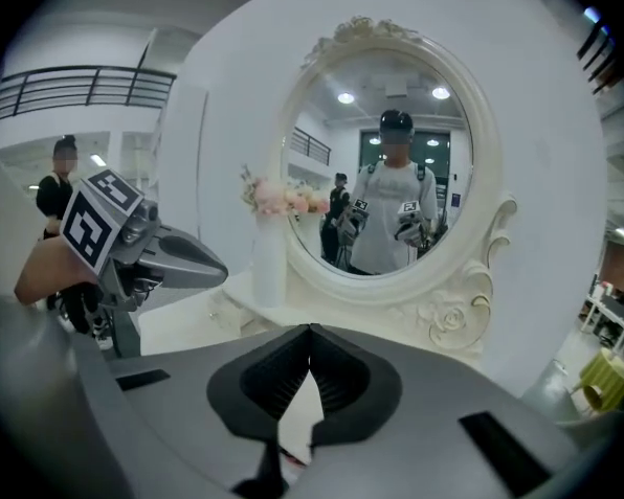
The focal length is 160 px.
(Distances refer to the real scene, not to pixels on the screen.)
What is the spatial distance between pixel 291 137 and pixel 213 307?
544 millimetres

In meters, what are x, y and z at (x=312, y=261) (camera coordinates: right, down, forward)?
(0.002, 0.030, 0.413)

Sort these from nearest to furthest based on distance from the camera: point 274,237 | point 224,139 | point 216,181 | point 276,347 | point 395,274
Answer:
point 276,347 < point 395,274 < point 274,237 < point 224,139 < point 216,181

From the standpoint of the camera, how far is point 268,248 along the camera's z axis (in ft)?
1.199

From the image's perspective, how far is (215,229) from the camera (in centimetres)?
78.8

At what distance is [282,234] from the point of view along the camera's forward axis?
374 millimetres

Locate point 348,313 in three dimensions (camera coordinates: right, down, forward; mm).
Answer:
(87, 155, 364)

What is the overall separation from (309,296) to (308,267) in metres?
0.084

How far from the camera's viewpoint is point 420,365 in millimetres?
48

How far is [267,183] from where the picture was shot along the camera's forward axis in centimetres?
31.8

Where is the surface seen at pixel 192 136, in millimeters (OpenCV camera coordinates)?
(-752, -710, 720)

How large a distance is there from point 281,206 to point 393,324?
1.165ft

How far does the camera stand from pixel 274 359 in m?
0.062

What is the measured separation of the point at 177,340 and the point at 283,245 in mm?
391

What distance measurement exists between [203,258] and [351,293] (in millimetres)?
296

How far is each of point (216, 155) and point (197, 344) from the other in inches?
32.94

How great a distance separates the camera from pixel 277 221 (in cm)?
34.8

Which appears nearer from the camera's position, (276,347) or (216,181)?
(276,347)

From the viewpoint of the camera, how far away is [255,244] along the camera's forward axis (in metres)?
0.376

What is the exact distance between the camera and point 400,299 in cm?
28.4

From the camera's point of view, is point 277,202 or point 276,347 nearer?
point 276,347

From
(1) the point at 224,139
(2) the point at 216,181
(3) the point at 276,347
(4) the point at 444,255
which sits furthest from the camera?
(2) the point at 216,181

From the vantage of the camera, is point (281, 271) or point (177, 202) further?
point (177, 202)
